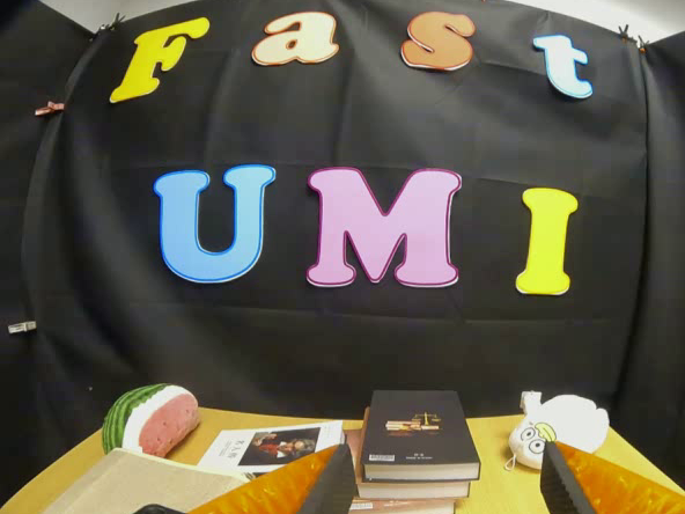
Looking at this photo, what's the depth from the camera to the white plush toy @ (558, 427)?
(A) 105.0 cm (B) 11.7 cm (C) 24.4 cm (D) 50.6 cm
(D)

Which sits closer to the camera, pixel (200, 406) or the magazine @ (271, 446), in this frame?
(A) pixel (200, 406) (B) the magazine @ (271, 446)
(B)

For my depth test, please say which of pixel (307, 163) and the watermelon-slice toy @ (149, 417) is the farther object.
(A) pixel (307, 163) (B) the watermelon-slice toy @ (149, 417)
(A)

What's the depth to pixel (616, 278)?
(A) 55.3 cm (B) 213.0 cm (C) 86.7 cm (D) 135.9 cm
(C)

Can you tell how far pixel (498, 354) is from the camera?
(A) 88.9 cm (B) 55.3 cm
(A)

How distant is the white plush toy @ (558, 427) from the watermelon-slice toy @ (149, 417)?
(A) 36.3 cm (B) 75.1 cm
(B)

